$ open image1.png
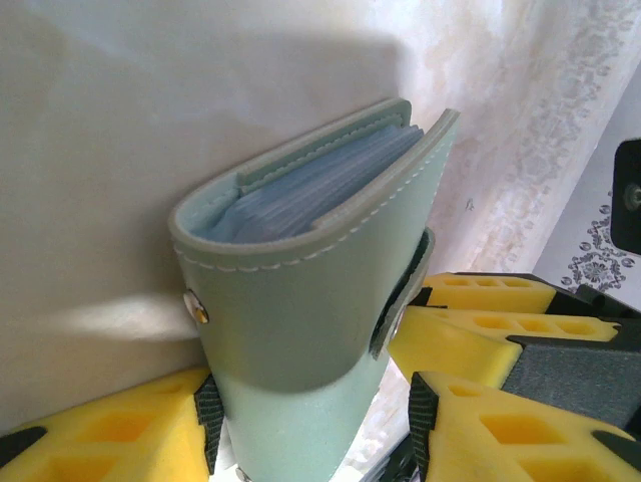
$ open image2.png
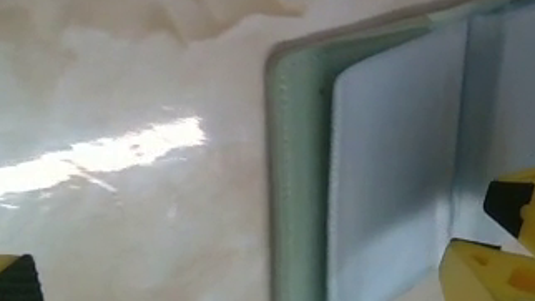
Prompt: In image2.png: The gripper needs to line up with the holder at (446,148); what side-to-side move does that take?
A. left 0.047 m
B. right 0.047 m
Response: B

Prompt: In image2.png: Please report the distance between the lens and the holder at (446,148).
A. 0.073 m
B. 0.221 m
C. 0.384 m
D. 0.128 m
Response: B

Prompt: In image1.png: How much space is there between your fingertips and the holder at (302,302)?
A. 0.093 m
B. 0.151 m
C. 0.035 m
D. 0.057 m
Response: C

